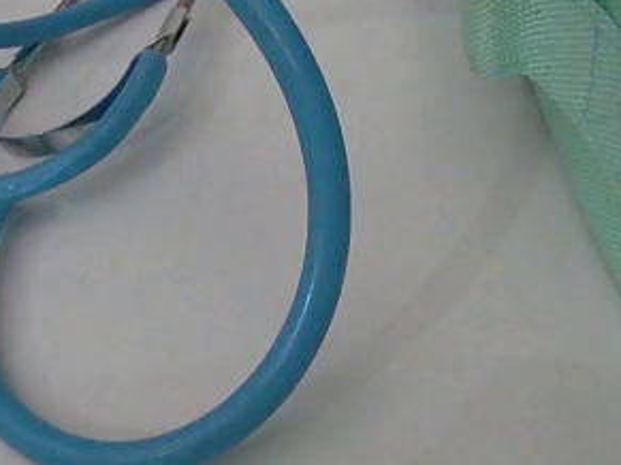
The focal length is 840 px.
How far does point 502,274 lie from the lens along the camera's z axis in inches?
7.90

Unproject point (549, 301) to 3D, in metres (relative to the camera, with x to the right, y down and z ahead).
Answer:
(0.055, 0.016, 0.194)

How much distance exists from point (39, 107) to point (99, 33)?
0.039 meters

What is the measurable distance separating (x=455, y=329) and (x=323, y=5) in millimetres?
133

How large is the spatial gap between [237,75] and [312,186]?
10.9 cm

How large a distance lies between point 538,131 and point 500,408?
85mm

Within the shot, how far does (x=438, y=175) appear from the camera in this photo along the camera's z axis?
223 millimetres

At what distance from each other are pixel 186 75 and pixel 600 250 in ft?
0.447

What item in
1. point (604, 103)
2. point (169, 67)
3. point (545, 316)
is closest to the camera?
point (604, 103)

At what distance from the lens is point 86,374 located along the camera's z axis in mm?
197

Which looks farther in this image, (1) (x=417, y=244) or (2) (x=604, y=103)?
(1) (x=417, y=244)

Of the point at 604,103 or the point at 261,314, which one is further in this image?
the point at 261,314

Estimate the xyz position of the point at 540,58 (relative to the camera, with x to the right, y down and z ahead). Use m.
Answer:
(0.052, -0.039, 0.188)

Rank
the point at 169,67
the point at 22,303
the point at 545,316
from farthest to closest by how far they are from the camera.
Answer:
1. the point at 169,67
2. the point at 22,303
3. the point at 545,316

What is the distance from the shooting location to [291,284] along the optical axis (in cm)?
20.6

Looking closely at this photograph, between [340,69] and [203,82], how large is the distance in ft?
0.139

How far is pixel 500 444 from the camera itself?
17.3cm

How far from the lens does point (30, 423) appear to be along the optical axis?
0.182 metres

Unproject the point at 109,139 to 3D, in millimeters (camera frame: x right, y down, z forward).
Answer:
(-54, -25, 227)

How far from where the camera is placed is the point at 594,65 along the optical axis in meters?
0.169

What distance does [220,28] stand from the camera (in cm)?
27.7

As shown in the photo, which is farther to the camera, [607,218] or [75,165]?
[75,165]

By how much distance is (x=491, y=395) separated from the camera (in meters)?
0.181
